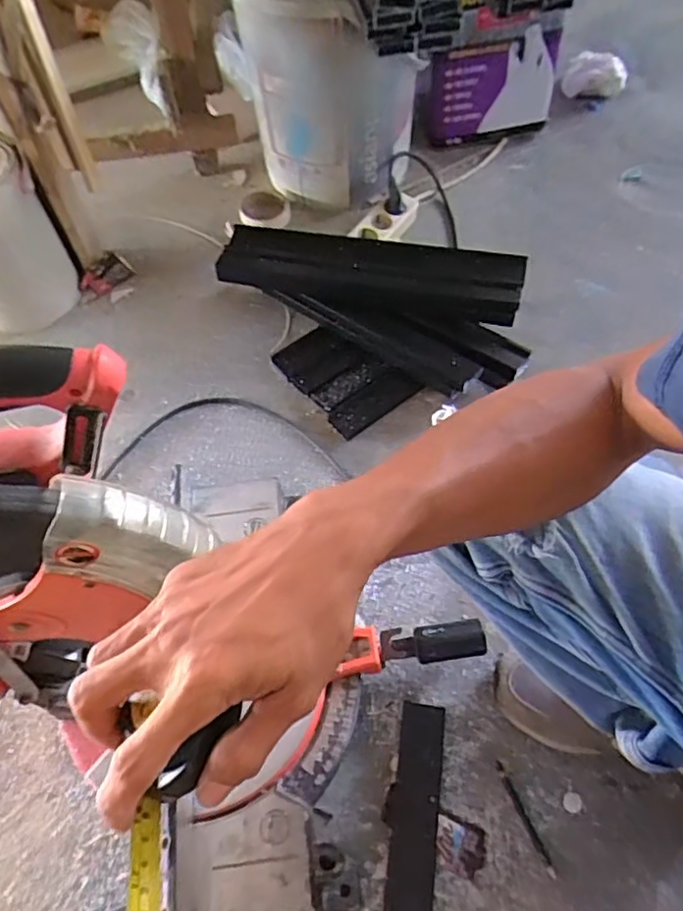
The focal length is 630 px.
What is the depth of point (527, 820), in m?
0.639
